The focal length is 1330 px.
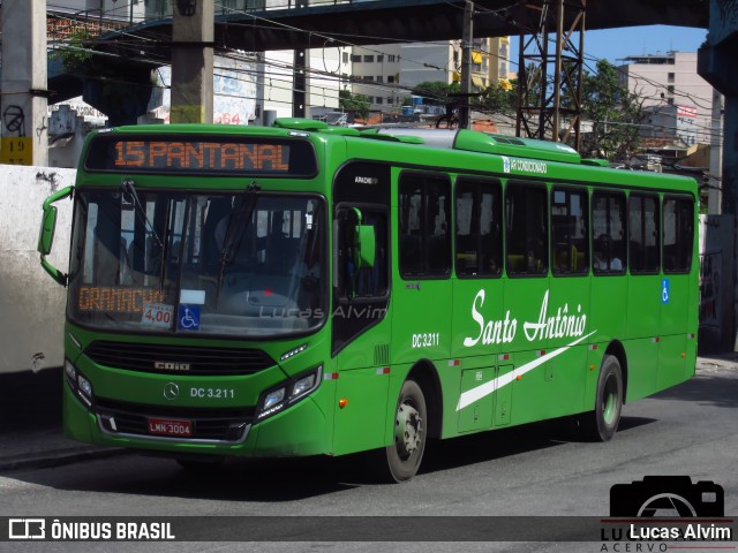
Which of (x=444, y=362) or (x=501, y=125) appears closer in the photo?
(x=444, y=362)

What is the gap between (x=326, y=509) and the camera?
10297 mm

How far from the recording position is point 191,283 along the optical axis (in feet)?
34.3

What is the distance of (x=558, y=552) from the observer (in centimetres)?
880

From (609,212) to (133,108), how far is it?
112 feet

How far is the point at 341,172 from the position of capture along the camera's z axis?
10.8 m

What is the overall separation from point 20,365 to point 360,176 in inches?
190

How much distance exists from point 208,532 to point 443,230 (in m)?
4.24

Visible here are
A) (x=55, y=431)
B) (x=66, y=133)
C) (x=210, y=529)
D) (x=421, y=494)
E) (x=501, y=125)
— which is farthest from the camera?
(x=501, y=125)

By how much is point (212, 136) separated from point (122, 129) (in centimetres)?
82

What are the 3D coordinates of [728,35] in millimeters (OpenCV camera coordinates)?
(8059, -5420, 29812)

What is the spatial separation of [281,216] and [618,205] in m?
6.78

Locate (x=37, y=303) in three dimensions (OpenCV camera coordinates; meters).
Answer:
(-3.53, 0.29, 14.16)

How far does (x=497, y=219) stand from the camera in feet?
43.5

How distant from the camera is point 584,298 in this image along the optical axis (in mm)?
15273

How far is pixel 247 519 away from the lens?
9.73m

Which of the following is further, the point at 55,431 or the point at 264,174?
the point at 55,431

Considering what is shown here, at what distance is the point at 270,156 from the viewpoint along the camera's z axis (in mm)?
10617

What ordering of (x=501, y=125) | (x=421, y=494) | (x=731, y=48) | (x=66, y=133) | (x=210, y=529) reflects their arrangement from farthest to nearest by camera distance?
1. (x=501, y=125)
2. (x=66, y=133)
3. (x=731, y=48)
4. (x=421, y=494)
5. (x=210, y=529)

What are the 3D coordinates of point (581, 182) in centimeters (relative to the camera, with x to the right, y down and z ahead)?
(244, -108, 1523)

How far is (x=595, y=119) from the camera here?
52844mm

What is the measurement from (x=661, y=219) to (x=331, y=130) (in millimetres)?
7436

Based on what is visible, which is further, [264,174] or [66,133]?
[66,133]
